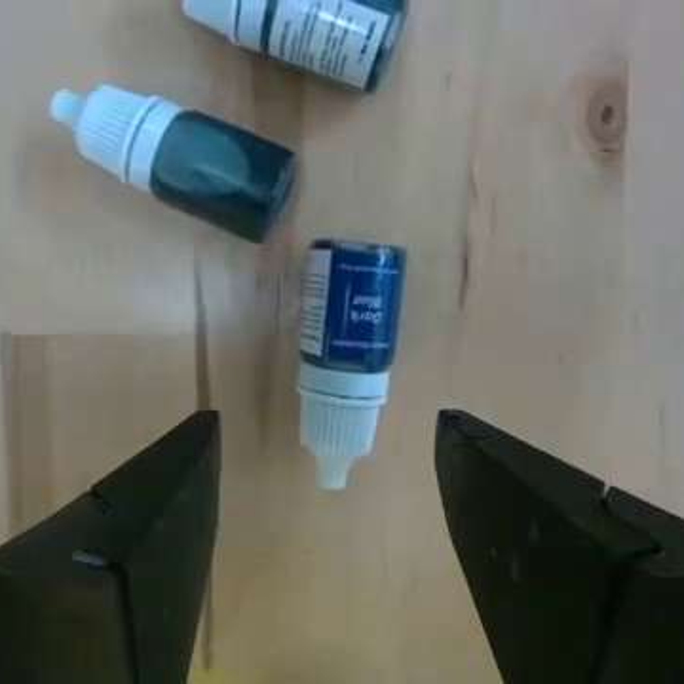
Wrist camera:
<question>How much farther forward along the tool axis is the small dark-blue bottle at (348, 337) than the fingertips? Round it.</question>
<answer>About 1 centimetre along the axis.</answer>
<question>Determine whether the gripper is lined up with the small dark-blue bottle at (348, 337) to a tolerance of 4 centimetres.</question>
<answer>yes</answer>
